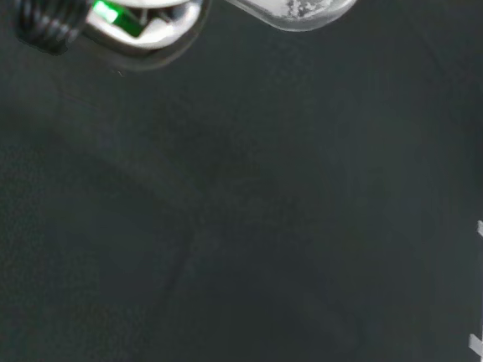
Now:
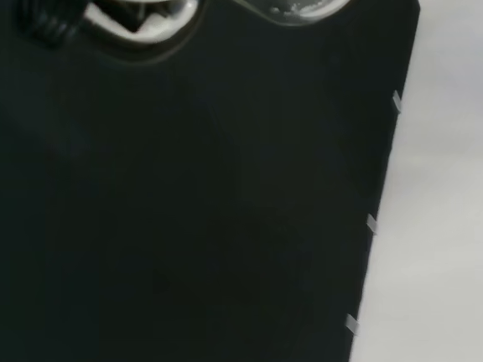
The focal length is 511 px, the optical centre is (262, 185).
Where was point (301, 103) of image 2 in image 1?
[380, 107]
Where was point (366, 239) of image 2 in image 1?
[481, 250]
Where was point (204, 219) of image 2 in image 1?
[288, 235]
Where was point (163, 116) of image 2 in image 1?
[230, 130]
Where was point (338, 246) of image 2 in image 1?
[449, 259]
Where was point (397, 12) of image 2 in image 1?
[475, 5]
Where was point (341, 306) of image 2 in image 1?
[464, 327]
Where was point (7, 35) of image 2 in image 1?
[63, 62]
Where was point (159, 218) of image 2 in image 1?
[239, 235]
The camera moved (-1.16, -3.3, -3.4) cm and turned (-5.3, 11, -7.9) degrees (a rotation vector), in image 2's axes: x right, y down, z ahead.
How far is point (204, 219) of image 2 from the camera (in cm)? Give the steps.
Same point in image 1: (288, 235)
Lens distortion: small
Corrected for the turn = (288, 235) rotated by (5.3, -11, 7.9) degrees = (186, 184)
Disparity in y = 184 - 219 = -35 px
Pixels from centre = 184 - 185 = -1 px
Depth = (focal length * move down - pixels from centre * move ahead) / disparity = (511 * (-3.3) - (-1) * (-3.4)) / (-35) = (-1686.3 - 3.4) / (-35) = -1689.7 / (-35) = 48.3 cm
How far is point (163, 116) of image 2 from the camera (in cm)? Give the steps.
Same point in image 1: (230, 130)
Lens distortion: small
Corrected for the turn = (230, 130) rotated by (5.3, -11, 7.9) degrees = (140, 68)
Disparity in y = 68 - 116 = -48 px
Pixels from centre = 68 - 185 = -117 px
Depth = (focal length * move down - pixels from centre * move ahead) / disparity = (511 * (-3.3) - (-117) * (-3.4)) / (-48) = (-1686.3 - 397.8) / (-48) = -2084.1 / (-48) = 43.4 cm
